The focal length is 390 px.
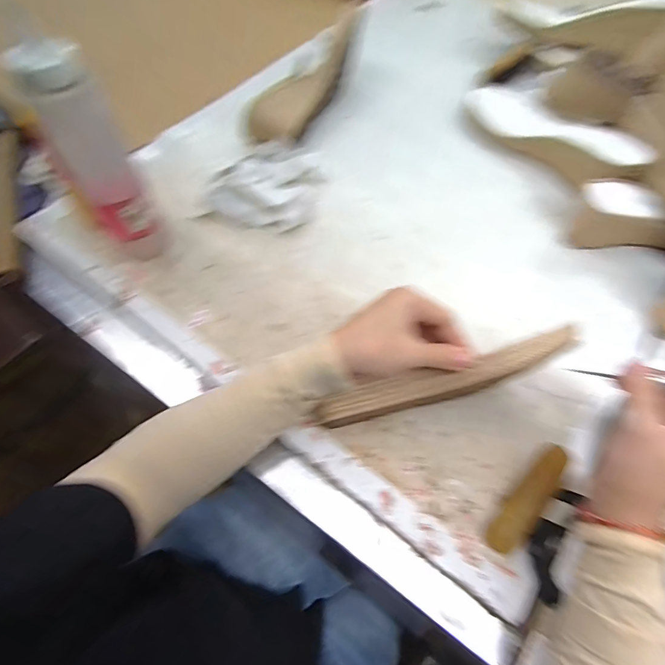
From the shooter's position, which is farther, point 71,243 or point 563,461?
point 71,243

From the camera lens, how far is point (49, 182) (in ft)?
1.623

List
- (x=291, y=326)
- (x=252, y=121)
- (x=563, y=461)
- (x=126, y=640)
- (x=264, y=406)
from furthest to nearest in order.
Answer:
(x=252, y=121)
(x=291, y=326)
(x=563, y=461)
(x=264, y=406)
(x=126, y=640)

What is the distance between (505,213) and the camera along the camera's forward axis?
0.510 metres

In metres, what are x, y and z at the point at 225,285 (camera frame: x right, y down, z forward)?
(-0.117, -0.051, 0.432)

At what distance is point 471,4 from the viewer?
0.765 metres

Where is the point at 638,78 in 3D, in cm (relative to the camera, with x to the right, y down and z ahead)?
(39.6, -32.7, 51.2)

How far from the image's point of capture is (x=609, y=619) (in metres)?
0.240

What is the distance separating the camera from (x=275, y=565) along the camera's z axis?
0.405 m

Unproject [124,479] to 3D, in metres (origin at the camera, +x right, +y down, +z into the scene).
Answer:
(-0.151, 0.107, 0.283)

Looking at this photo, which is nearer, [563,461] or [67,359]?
[563,461]

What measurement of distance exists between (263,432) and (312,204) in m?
0.293

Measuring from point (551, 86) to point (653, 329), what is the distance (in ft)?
1.209

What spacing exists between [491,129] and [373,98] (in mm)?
182

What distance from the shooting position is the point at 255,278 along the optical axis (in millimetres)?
437

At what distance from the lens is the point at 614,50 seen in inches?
21.18

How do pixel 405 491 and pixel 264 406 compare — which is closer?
pixel 264 406

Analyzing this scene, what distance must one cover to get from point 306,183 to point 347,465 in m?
0.342

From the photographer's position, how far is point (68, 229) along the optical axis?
47.0 cm

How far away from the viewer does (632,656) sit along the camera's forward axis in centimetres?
22.7

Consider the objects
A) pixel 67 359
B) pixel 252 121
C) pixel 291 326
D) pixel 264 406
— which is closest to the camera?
pixel 264 406

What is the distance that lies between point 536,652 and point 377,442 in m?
0.196

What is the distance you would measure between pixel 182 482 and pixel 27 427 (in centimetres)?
72.6
